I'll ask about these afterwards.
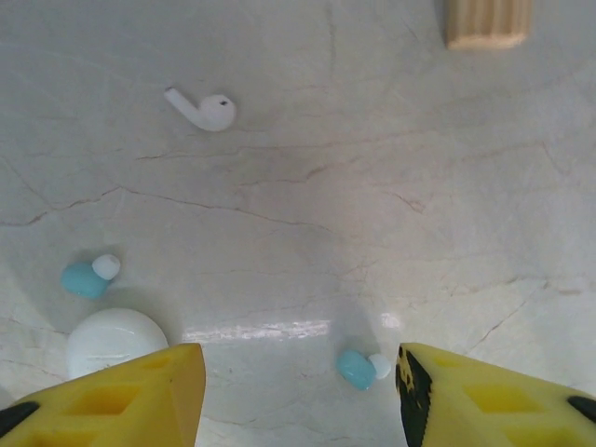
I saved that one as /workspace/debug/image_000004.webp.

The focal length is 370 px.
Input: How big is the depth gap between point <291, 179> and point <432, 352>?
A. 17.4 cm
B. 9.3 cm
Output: B.
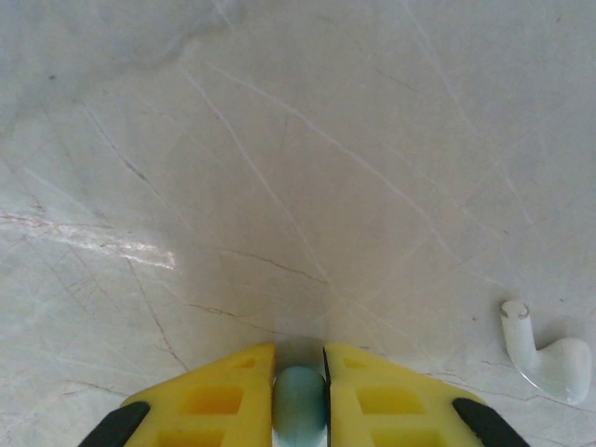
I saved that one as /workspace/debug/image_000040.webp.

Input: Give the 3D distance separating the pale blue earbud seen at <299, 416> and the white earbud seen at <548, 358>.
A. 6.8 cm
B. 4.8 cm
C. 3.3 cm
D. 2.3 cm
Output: A.
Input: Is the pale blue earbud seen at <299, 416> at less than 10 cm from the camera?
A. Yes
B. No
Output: A.
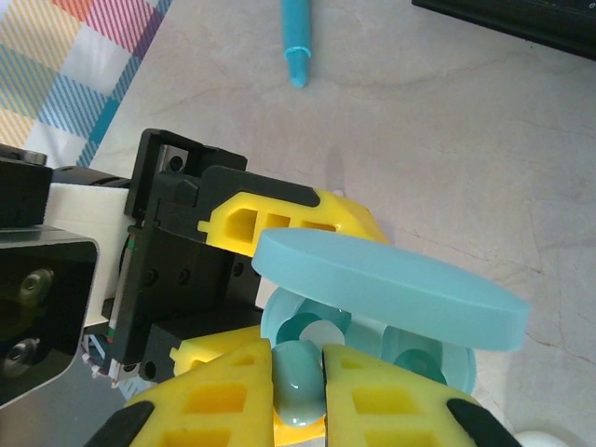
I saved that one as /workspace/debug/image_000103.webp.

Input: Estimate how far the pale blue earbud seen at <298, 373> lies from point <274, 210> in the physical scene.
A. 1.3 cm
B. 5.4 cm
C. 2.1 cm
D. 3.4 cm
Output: B.
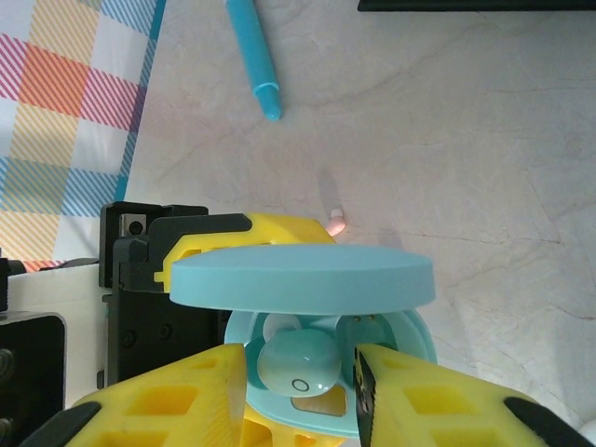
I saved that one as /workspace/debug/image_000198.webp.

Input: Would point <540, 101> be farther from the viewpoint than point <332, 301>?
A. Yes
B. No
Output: A.
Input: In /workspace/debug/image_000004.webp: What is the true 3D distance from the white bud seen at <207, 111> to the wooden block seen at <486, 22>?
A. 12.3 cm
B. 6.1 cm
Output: A.
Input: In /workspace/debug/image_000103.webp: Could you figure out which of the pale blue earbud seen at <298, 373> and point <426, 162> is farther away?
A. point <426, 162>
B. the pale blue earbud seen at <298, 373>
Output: A.
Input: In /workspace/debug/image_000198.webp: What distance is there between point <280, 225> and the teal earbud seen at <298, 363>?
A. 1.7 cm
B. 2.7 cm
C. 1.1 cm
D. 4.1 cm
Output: D.
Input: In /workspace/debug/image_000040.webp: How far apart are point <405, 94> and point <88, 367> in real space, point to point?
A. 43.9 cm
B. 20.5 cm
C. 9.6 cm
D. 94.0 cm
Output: C.
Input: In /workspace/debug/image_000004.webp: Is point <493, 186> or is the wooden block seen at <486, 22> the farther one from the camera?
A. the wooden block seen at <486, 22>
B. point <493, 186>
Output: B.
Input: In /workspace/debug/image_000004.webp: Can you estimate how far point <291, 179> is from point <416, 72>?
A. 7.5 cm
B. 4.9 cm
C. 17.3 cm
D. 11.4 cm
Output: A.
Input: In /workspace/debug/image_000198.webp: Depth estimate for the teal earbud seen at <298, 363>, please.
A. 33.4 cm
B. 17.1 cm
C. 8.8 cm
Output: C.
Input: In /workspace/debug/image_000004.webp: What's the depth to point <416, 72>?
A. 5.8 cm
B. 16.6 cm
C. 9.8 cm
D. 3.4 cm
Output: B.
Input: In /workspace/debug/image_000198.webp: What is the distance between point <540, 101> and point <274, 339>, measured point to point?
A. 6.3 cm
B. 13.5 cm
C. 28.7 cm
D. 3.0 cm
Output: C.
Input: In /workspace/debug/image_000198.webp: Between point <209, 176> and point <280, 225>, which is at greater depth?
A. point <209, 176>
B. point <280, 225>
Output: A.
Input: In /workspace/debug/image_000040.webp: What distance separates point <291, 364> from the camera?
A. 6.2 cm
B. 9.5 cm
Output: B.
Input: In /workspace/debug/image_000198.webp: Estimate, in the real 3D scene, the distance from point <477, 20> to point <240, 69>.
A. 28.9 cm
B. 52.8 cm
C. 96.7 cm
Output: A.
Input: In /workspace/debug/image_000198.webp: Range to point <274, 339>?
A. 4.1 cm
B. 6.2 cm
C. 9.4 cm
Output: C.
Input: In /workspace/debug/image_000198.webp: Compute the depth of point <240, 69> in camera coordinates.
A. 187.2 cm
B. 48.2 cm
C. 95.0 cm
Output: B.
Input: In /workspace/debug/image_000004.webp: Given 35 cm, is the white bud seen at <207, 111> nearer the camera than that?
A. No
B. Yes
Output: B.
